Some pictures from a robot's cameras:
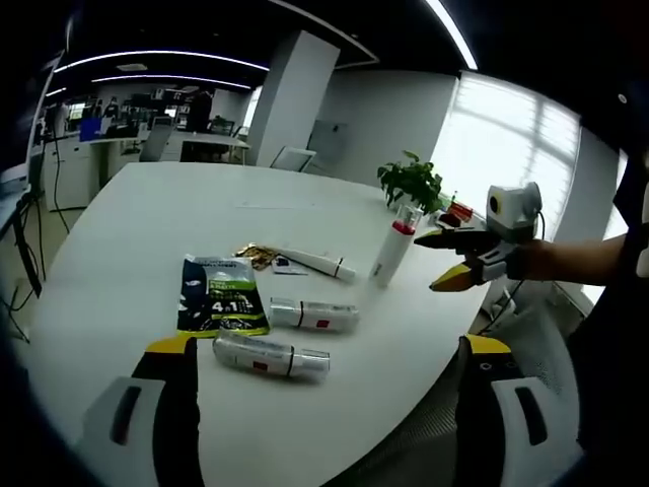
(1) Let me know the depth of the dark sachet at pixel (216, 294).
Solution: 260 mm
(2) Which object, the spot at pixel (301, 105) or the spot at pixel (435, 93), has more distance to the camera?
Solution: the spot at pixel (301, 105)
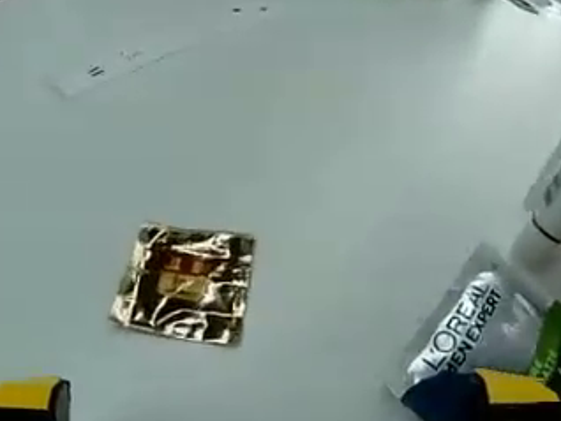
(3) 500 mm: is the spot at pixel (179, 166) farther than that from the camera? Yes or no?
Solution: no
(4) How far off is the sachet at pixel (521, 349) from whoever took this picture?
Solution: 162 mm
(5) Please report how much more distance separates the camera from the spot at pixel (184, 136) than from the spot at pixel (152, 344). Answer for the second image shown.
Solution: 96 mm
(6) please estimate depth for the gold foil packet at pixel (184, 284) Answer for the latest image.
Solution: 182 mm
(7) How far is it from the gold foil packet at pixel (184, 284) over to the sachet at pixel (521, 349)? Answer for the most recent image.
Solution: 185 mm
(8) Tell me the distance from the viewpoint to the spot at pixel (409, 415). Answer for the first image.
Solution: 179 mm
